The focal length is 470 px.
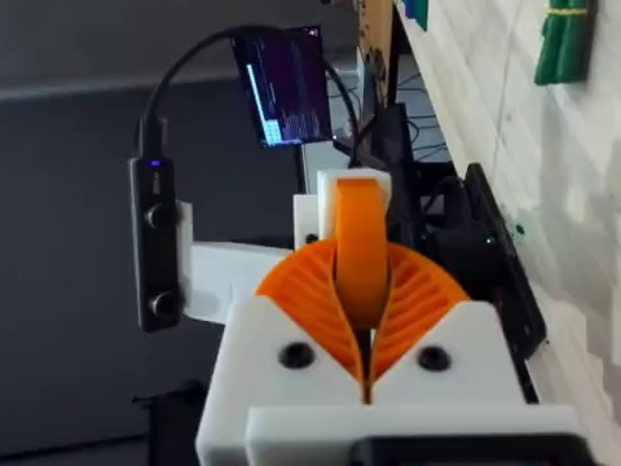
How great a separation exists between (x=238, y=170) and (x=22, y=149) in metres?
1.411

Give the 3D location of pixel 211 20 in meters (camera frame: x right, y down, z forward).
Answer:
(-0.667, -1.449, 3.267)

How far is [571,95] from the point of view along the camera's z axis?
0.995 ft

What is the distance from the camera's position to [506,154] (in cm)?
42.4

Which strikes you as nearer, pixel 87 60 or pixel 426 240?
pixel 426 240

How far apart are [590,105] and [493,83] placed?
0.529 feet

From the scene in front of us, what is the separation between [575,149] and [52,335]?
2625mm

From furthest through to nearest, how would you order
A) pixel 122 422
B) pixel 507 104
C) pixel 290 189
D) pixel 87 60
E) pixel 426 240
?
pixel 87 60 > pixel 290 189 > pixel 122 422 > pixel 426 240 > pixel 507 104

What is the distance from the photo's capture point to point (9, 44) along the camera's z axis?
10.954 feet

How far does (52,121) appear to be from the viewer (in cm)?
332.4

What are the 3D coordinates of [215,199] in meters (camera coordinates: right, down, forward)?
(-0.555, -0.195, 2.849)

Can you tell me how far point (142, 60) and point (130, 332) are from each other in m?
2.017

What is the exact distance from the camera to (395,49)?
4.647 feet

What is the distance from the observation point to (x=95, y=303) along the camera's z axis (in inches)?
99.10

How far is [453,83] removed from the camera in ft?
1.813

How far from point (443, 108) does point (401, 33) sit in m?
0.891

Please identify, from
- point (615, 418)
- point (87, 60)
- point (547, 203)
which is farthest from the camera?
point (87, 60)

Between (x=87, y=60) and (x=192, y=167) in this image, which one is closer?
(x=192, y=167)

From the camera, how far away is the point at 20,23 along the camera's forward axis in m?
3.253

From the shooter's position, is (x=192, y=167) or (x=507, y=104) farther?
(x=192, y=167)

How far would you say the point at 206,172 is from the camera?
2.966 m

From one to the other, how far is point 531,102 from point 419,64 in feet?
1.196

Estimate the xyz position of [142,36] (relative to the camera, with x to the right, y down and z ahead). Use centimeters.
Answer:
(-113.9, -134.4, 333.1)
